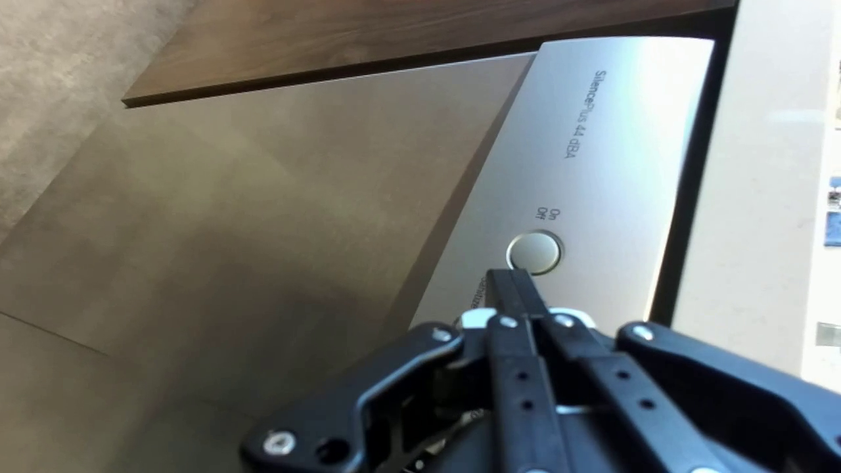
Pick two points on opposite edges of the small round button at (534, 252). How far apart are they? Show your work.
Real size ≈ 2.3 cm
Opposite edges: (508, 252), (561, 252)
Size in the image = 561 - 508 = 53 px
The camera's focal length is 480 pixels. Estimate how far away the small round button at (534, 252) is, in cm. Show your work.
Depth = focal length × real size / size in the image = 480 × 2.3 / 53 = 20.8 cm
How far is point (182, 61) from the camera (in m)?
0.580
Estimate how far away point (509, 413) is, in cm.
8.6
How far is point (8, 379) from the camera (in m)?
0.399
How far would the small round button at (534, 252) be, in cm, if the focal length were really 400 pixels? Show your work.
Depth = focal length × real size / size in the image = 400 × 2.3 / 53 = 17.4 cm
